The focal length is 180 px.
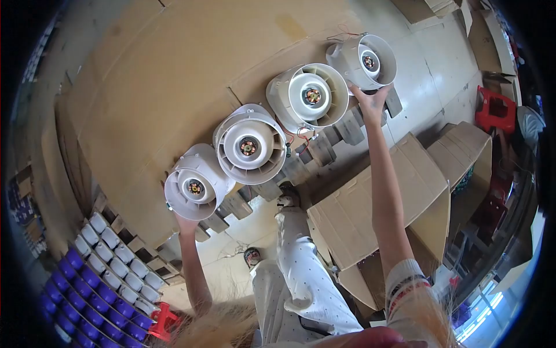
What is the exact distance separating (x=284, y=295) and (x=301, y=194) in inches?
18.23

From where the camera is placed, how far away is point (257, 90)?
34.4 cm

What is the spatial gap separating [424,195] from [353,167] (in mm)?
365

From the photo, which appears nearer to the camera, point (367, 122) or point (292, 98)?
point (292, 98)

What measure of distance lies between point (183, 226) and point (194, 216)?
55mm

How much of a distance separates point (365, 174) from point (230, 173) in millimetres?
370

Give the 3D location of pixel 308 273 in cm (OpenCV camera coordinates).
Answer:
(7.3, 23.8, 37.2)

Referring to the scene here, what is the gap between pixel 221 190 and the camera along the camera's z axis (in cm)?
33.5

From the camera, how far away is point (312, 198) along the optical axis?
0.782 m

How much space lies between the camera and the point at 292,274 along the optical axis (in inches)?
14.94

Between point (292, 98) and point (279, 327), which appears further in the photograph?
point (279, 327)

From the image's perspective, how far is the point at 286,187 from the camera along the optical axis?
0.801 m

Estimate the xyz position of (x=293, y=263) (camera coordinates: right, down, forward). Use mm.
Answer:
(38, 217, 390)

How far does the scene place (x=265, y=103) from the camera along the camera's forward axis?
350mm

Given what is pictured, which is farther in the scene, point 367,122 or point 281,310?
point 281,310

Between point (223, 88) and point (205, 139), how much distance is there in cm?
11.6

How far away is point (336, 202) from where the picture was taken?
1.579 feet

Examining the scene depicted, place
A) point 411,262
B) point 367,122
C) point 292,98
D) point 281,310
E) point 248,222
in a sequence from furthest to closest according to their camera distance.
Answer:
point 248,222
point 281,310
point 367,122
point 292,98
point 411,262

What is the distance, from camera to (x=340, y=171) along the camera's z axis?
748 mm

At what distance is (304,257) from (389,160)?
0.298 metres

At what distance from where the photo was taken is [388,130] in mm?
740

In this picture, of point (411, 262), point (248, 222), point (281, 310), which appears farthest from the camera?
point (248, 222)

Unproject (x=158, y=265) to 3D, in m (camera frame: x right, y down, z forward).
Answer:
(-0.750, 0.581, 0.823)
